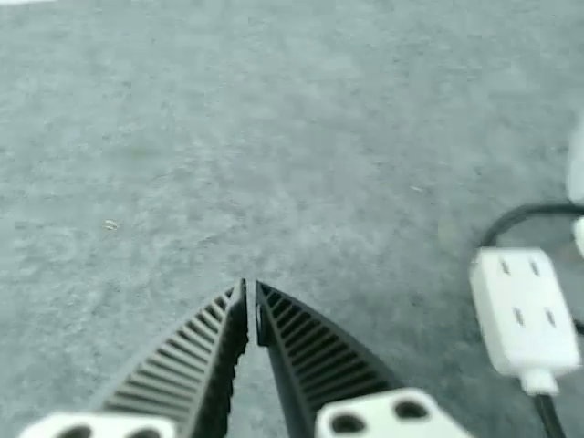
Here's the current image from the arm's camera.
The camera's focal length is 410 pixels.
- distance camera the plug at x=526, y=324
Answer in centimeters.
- 16.5 cm.
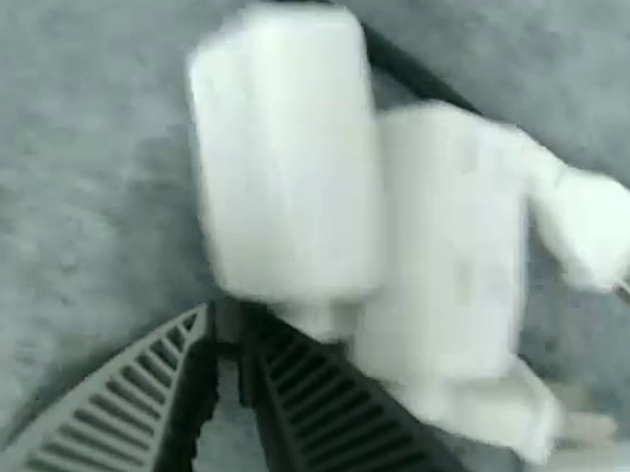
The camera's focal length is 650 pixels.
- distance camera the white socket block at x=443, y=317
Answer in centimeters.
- 11.8 cm.
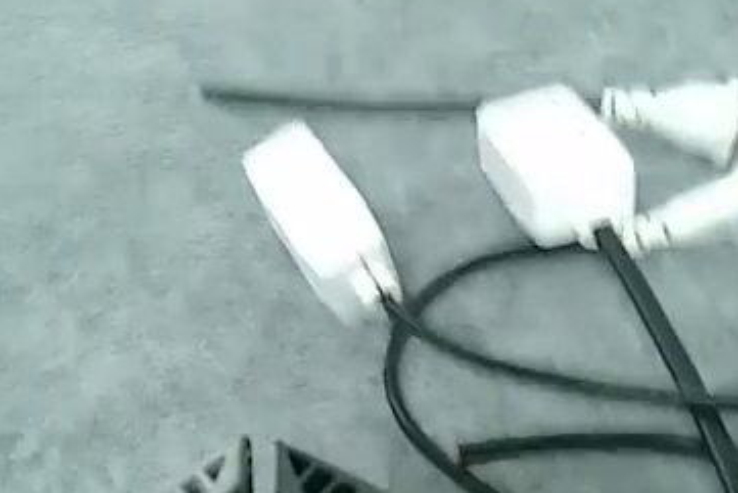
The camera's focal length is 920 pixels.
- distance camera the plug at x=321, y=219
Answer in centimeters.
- 24.4 cm.
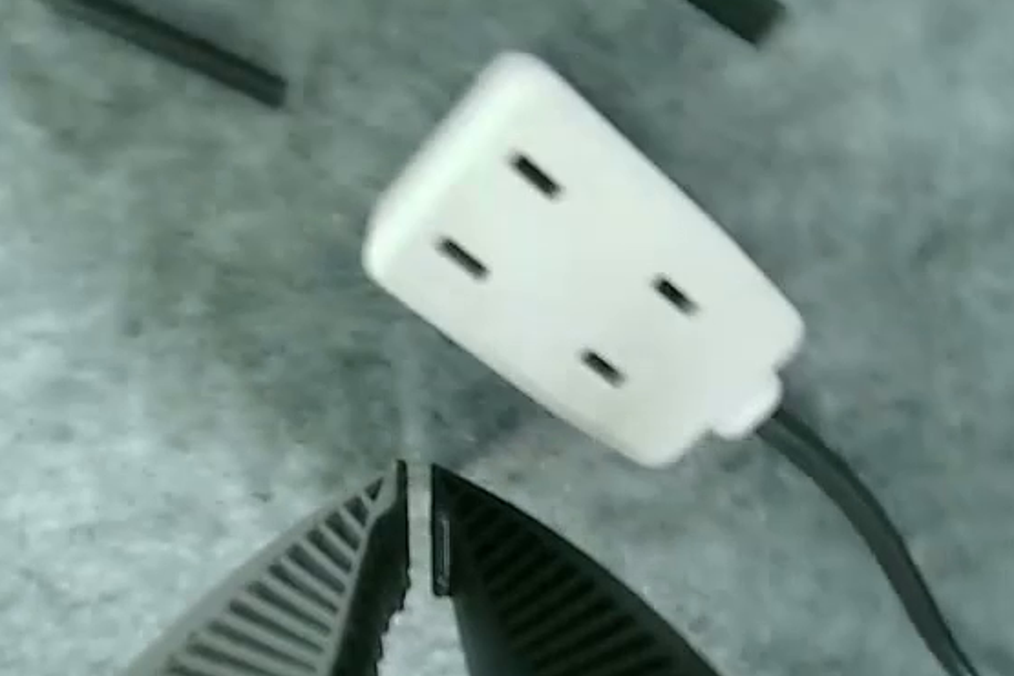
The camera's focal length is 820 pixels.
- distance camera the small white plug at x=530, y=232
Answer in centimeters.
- 9.1 cm.
